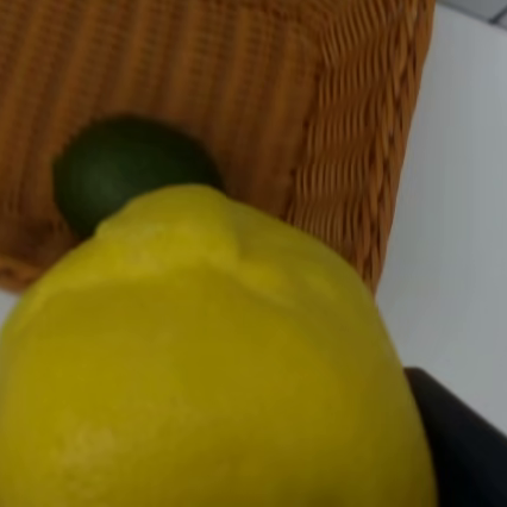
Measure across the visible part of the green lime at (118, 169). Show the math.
Real size ≈ 6.7 cm
Endpoints: (54, 193), (197, 141)
Apparent size = √((197 − 54)² + (193 − 141)²) = 152 px
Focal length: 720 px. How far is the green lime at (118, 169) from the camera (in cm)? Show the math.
Depth = focal length × real size ÷ apparent size = 720 × 6.7 ÷ 152 = 31.7 cm
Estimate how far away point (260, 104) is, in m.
0.39
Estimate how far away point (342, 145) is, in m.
0.35
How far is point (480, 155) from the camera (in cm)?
39.8
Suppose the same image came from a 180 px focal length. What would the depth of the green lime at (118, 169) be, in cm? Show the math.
Depth = focal length × real size ÷ apparent size = 180 × 6.7 ÷ 152 = 7.9 cm
